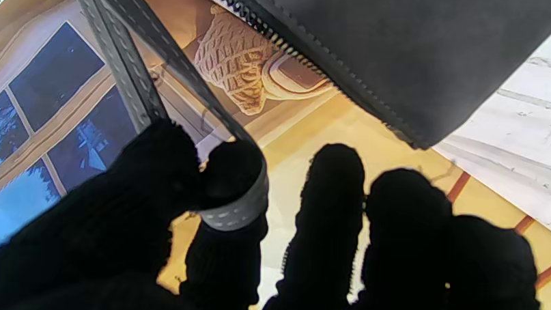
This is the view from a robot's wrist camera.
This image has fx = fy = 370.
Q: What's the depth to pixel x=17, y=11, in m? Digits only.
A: 0.99
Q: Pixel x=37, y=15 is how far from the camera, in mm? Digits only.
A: 963
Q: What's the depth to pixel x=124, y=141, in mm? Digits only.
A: 682
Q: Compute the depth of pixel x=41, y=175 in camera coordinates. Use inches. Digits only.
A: 28
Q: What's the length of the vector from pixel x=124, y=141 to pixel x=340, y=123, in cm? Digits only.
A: 39
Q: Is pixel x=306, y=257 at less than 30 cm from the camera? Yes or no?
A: Yes.
